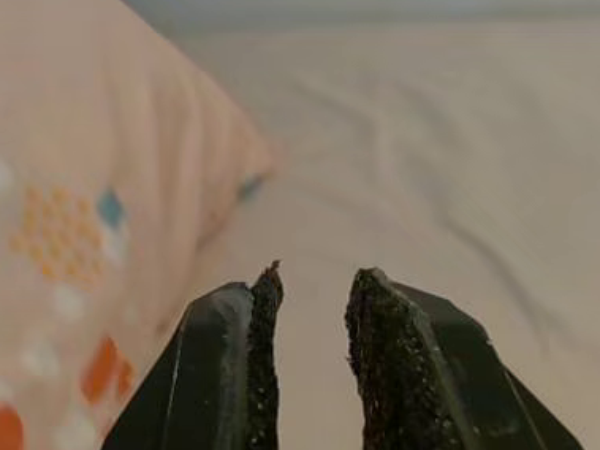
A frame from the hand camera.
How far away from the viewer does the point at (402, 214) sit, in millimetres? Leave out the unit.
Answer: 516
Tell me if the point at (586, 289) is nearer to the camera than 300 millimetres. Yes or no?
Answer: No
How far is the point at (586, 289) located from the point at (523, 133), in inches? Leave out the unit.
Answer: 8.1
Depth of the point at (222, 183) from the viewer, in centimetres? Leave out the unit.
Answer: 51.7
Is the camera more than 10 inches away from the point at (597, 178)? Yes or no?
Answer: Yes
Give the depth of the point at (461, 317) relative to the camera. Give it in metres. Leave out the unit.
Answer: 0.084
